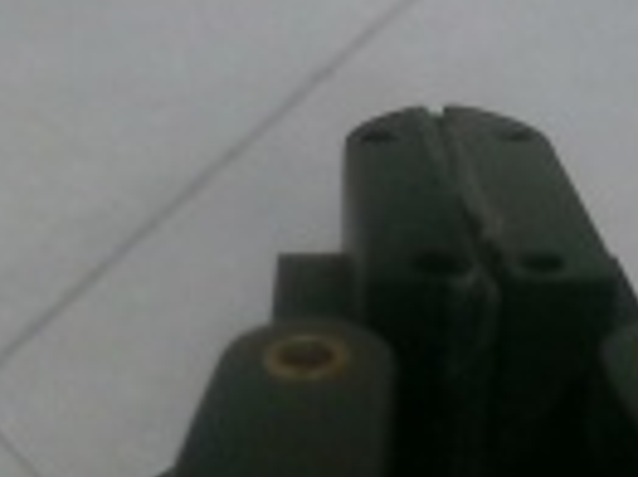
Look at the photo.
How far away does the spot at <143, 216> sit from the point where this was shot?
roughly 11.3 cm
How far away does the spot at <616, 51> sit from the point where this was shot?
roughly 12.2 cm
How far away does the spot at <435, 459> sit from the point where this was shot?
roughly 8.6 cm
